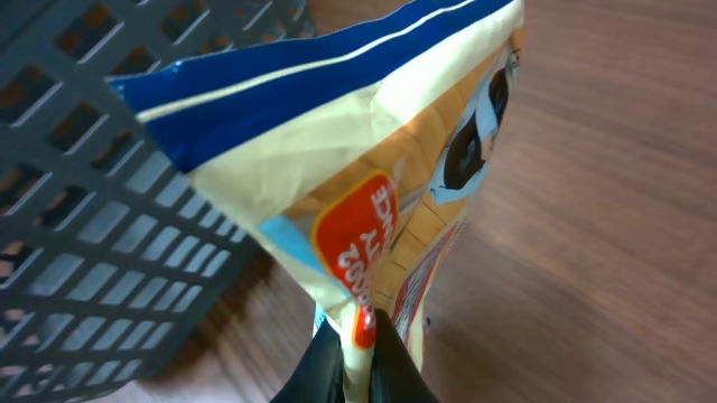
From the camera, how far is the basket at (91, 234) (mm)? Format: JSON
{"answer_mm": 205}

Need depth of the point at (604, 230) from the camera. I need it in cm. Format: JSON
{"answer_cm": 28.4}

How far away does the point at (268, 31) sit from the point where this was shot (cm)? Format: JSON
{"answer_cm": 22.7}

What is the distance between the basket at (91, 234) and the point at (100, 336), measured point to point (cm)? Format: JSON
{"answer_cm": 9.1}

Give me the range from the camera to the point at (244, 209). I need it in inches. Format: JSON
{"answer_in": 2.5}

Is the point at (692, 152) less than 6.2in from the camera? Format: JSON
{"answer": false}

